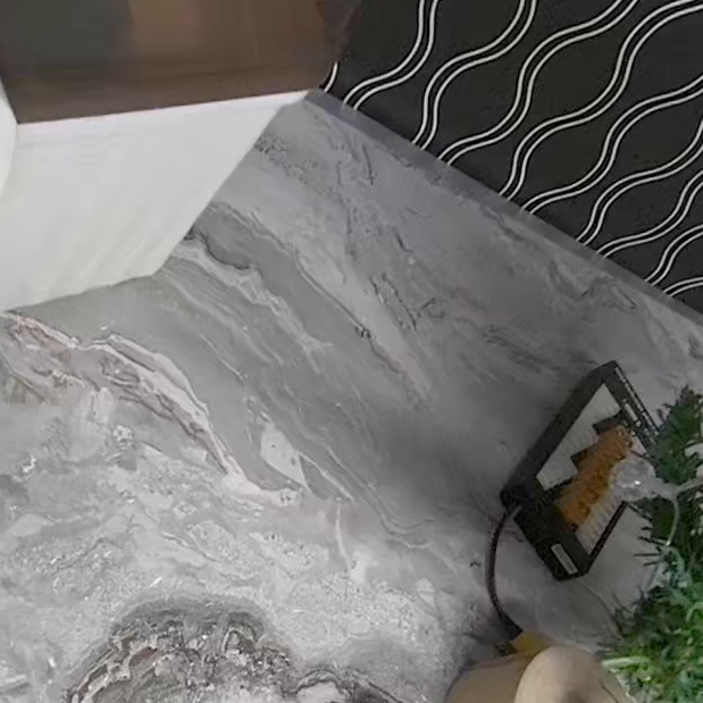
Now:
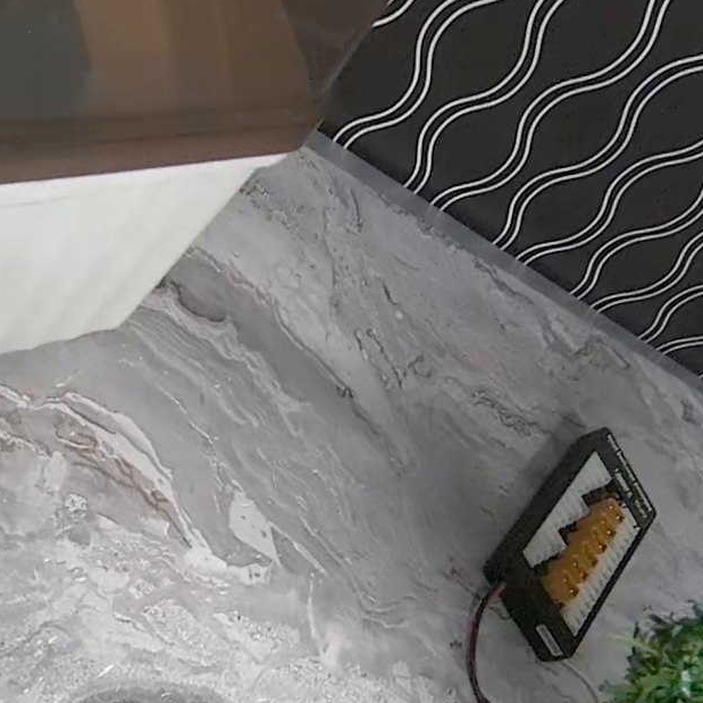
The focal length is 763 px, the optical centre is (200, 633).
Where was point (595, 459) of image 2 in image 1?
[604, 390]
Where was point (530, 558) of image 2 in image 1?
[544, 482]
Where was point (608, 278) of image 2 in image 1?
[612, 223]
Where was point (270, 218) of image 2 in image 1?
[288, 174]
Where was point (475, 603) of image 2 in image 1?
[492, 526]
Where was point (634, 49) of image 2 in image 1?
out of view
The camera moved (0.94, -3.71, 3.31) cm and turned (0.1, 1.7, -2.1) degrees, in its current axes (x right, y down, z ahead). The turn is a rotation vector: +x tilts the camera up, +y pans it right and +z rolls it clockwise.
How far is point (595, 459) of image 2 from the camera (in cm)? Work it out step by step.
Match in image 1: (604, 390)
Lens distortion: small, but non-square pixels can throw off triangulation
Depth by eye ~ 48.1 cm
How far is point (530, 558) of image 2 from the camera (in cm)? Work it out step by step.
Match in image 1: (544, 482)
Lens distortion: small, but non-square pixels can throw off triangulation
Depth by eye ~ 43.8 cm
